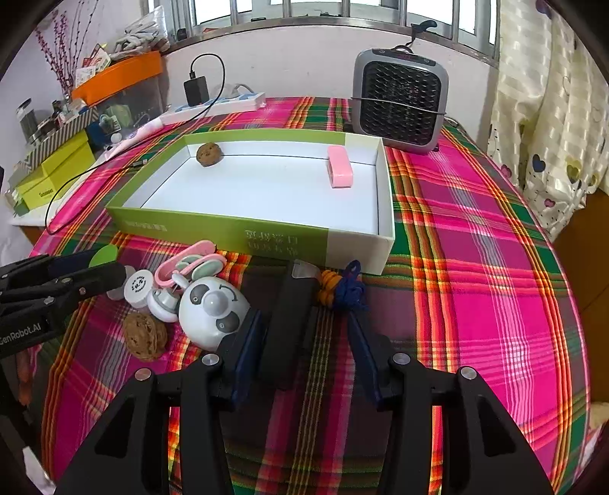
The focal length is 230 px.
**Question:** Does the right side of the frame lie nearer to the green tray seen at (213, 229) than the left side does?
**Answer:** no

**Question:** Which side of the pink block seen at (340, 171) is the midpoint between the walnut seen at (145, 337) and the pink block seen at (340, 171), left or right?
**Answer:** left

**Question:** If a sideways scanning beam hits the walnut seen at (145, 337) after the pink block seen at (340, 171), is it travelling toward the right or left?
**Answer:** left

